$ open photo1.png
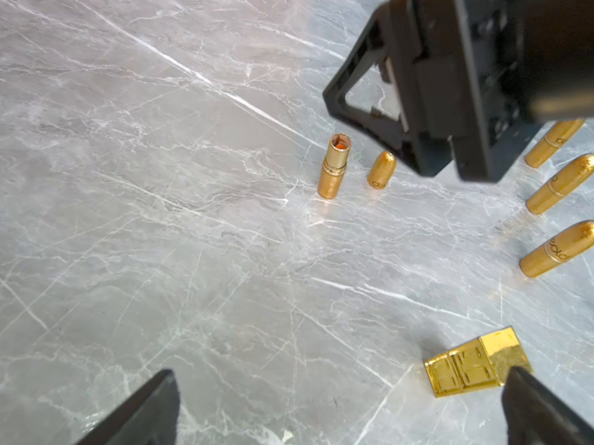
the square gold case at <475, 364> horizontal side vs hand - Right.
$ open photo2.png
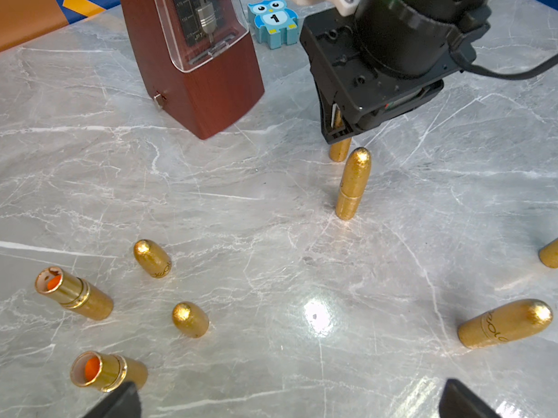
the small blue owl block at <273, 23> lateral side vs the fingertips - Left.
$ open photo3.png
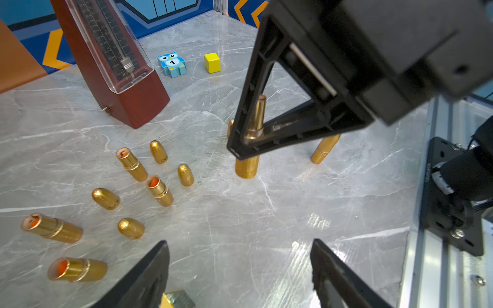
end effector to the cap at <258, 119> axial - 4.7 centimetres.
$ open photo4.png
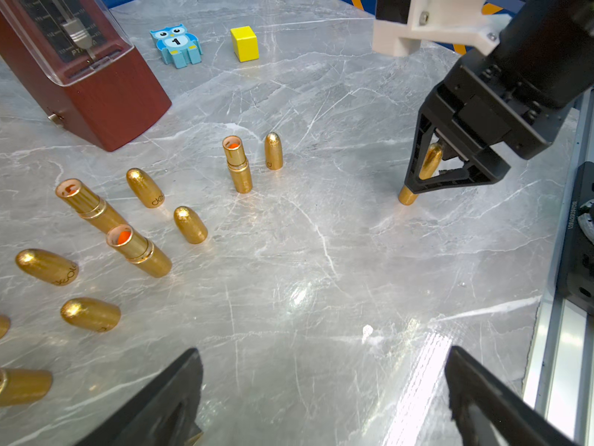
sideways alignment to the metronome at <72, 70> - 22.4 centimetres left.
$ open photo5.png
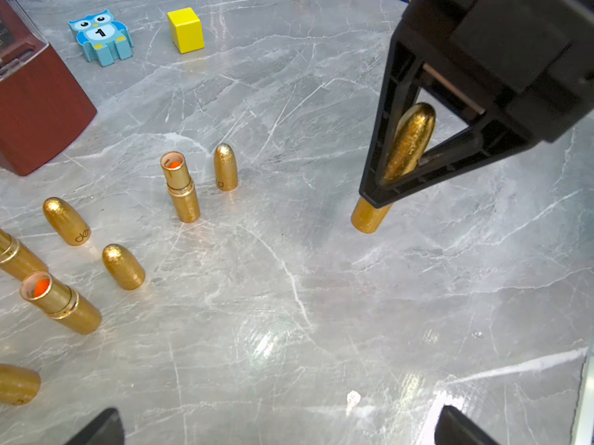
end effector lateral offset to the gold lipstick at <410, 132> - 6.2 centimetres right.
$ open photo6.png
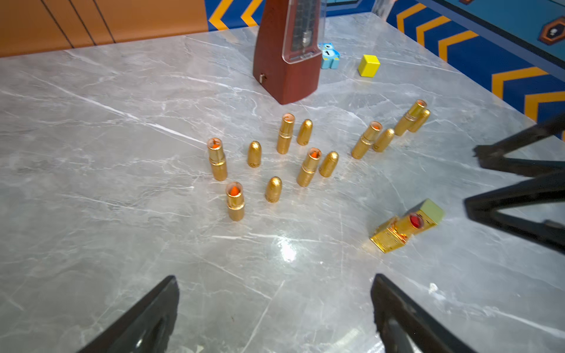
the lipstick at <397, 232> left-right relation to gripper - Right.
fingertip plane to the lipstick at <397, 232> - 9.7 centimetres.
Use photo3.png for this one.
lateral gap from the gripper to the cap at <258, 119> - 1.1 centimetres right.
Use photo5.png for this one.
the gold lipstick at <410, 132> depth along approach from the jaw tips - 9.7 centimetres.
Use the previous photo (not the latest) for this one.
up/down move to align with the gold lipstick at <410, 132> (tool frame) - 6.2 centimetres up.
